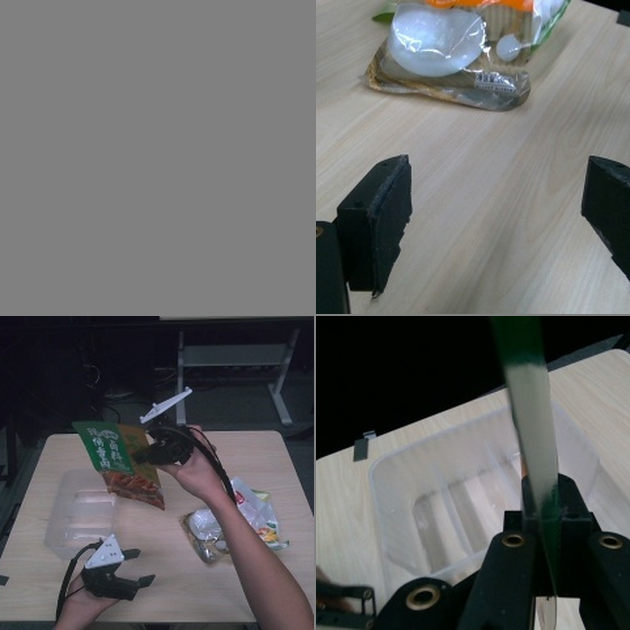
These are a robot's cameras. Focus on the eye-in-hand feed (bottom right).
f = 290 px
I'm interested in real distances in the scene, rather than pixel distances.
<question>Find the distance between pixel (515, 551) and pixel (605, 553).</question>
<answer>Somewhere around 2.1 centimetres.</answer>
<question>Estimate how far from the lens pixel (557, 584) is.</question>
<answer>Its depth is about 7.7 centimetres.</answer>
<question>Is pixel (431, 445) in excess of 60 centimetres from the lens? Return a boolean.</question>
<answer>False</answer>
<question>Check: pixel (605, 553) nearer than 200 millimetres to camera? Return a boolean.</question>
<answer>True</answer>
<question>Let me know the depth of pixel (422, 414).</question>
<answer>That's 112.4 centimetres.</answer>
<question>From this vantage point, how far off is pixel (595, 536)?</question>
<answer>6.9 centimetres or so.</answer>
